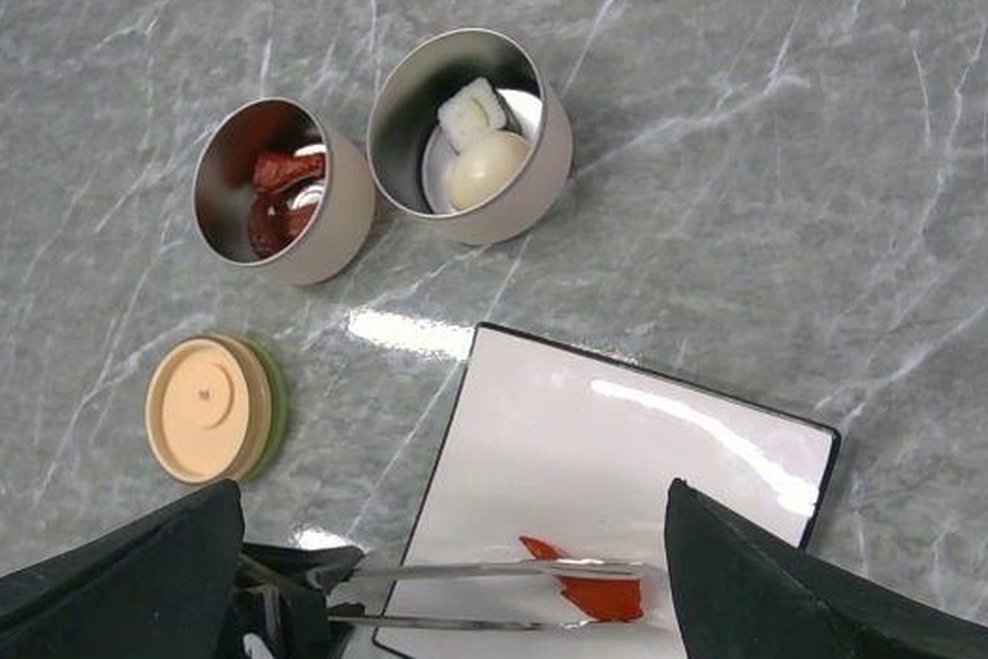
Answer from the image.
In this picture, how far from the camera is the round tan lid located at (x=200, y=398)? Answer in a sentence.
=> That's 541 mm.
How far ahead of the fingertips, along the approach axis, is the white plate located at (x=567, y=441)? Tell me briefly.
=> 184 mm more.
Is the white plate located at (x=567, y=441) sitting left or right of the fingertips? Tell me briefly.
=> Right!
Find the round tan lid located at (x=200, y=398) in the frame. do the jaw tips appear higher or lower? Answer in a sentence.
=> The jaw tips are lower in the frame.
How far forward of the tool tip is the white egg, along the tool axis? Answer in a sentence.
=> It's 314 mm.
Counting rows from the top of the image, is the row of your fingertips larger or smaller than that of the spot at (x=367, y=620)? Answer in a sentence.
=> The row number is smaller for the fingertips.
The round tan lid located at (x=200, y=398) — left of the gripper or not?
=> yep
